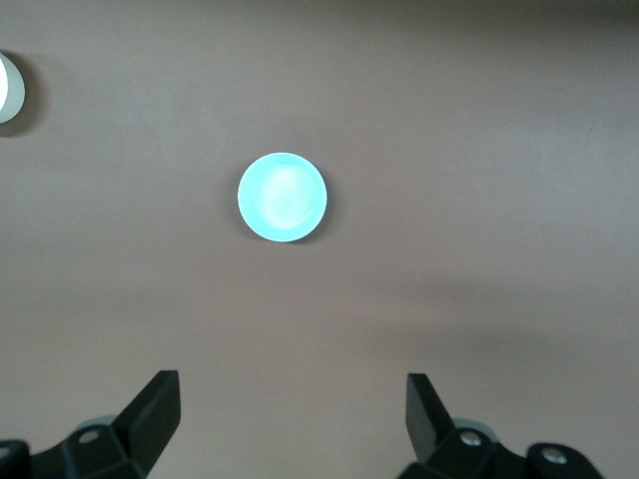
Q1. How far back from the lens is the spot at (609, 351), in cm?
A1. About 58.1 centimetres.

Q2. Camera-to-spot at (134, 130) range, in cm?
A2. About 55.2 centimetres.

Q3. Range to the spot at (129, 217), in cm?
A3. About 56.9 centimetres.

